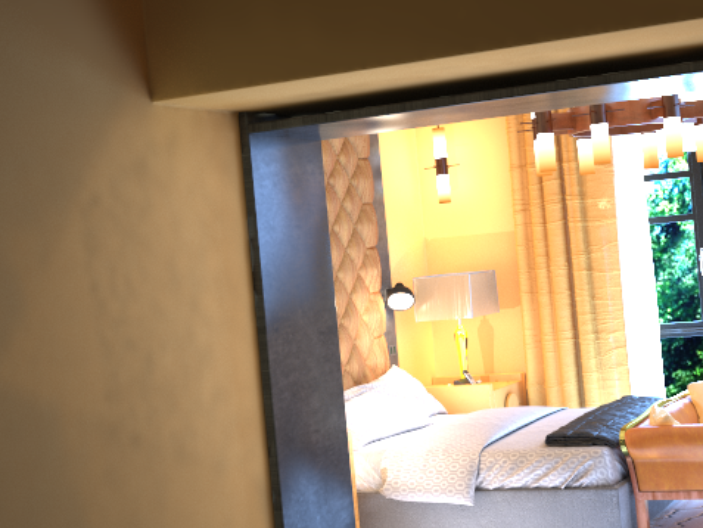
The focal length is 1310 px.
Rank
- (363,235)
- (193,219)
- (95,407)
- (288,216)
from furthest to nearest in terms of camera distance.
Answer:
(363,235) → (288,216) → (193,219) → (95,407)

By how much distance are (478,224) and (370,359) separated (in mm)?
1460

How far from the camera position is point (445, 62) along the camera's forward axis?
430 centimetres

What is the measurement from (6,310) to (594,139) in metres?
3.37

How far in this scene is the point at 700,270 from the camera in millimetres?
8834

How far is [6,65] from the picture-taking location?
13.4 ft

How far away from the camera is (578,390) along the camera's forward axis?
348 inches

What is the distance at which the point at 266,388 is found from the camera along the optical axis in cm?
520

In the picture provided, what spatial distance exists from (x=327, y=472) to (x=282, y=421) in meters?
0.42

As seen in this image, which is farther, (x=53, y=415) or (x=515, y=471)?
(x=515, y=471)

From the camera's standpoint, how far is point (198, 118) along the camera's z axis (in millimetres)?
4969

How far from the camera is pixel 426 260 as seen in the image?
31.3 ft

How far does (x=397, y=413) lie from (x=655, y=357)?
6.66ft

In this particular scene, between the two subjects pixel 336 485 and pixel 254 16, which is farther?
pixel 336 485

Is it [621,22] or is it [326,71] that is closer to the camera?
[621,22]

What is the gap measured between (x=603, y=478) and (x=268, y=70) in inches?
119

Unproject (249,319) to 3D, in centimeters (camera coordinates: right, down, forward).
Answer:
(-39, 22, 517)

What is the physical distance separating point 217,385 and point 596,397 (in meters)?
4.39

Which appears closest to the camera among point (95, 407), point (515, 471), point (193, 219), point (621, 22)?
point (621, 22)

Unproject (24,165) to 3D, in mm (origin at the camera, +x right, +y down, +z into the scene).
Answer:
(-997, -301, 4129)

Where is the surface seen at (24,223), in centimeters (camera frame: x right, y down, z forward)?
(-99, -12, 411)

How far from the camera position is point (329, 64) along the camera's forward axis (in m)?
4.39

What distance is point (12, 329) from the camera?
4.03 m
